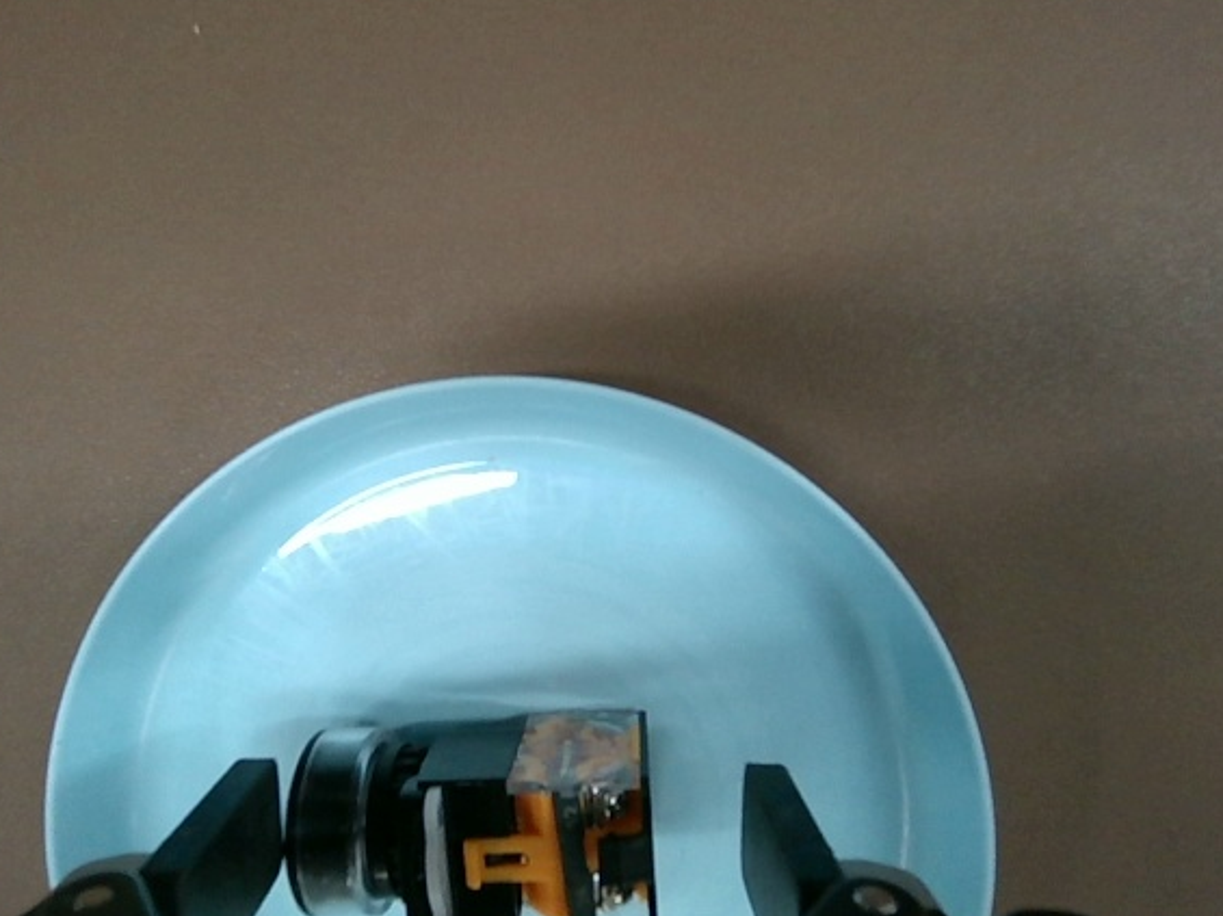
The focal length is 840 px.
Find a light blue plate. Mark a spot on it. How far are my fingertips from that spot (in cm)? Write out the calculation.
Where the fingertips would meet: at (510, 813), depth ≈ 16.4 cm
Light blue plate: at (466, 546), depth ≈ 16.7 cm
Ahead = object depth − fingertip depth = 16.7 − 16.4 = 0.3 cm
Right of the fingertips ≈ -0.9 cm
Down from the fingertips ≈ -5.2 cm
Total distance = √(ahead² + right² + down²) = √(0.3² + (-0.9)² + (-5.2)²) = 5.3 cm
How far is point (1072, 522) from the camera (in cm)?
16.7
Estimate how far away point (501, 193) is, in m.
0.168
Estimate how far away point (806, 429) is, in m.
0.169
